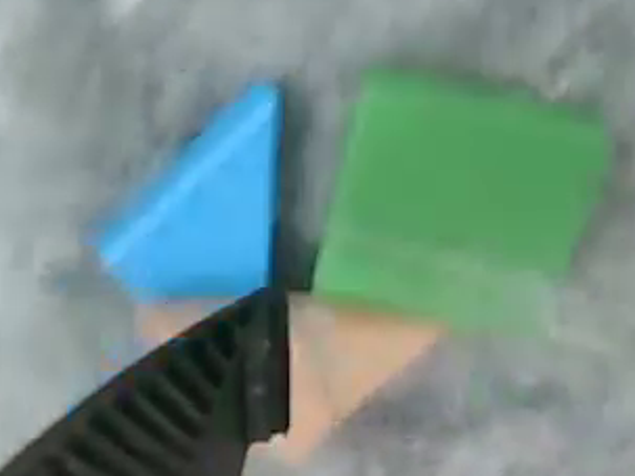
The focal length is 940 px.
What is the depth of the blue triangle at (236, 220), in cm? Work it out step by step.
True size ≈ 2.1 cm
Edges: (177, 160), (276, 260)
Apparent size = √((276 − 177)² + (260 − 160)²) = 141 px
Depth = focal length × true size ÷ apparent size = 940 × 2.1 ÷ 141 = 14.0 cm
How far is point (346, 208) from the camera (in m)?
0.134
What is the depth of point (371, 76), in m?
0.128
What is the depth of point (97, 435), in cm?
9.7
